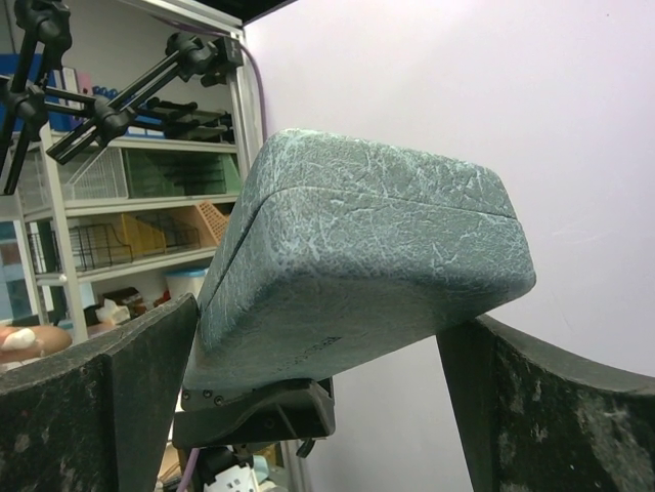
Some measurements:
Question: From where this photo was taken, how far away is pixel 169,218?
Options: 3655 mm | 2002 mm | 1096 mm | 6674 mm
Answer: 2002 mm

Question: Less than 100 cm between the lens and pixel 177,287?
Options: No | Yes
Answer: No

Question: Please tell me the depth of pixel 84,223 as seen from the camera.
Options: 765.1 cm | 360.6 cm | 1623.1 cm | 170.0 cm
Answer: 170.0 cm

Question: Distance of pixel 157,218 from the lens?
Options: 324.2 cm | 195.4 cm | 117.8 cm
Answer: 195.4 cm

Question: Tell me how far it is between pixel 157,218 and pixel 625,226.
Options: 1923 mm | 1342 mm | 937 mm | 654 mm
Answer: 1923 mm

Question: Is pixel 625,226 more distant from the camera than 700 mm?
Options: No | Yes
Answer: No

